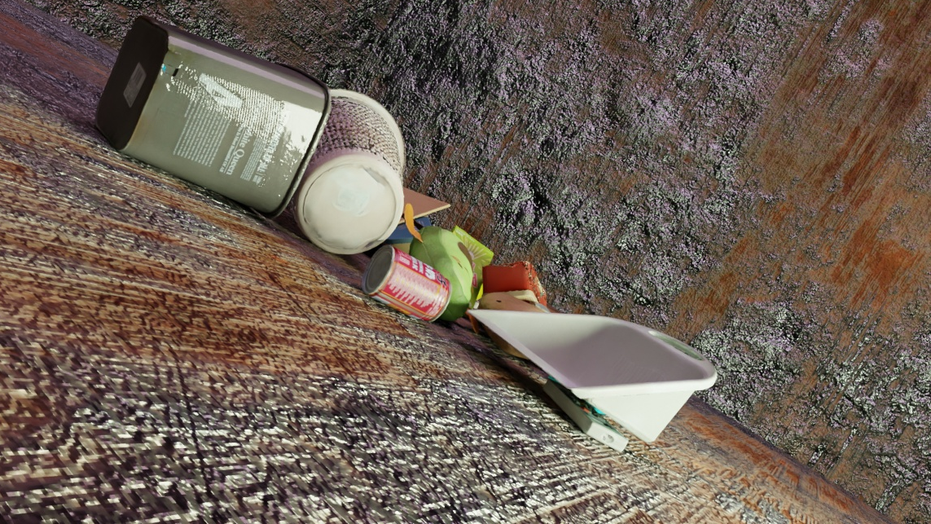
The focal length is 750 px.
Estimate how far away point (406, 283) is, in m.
0.876
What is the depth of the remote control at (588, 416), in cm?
90.5
